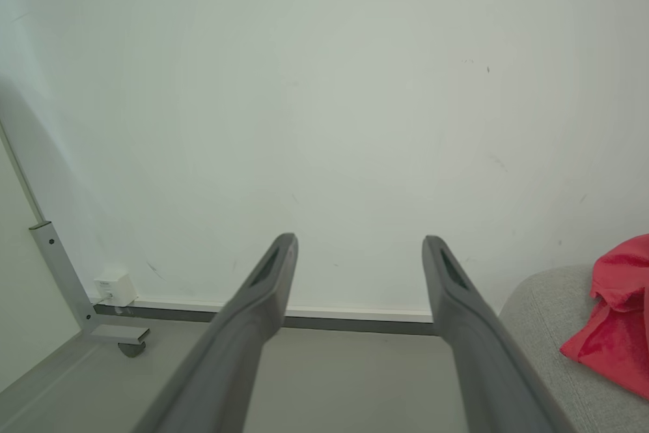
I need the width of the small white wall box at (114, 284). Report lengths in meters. about 0.096 m
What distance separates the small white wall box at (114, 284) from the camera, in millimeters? about 883 mm
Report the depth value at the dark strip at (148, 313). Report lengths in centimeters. about 94.6 cm
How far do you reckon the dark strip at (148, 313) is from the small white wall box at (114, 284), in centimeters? about 13.1 cm
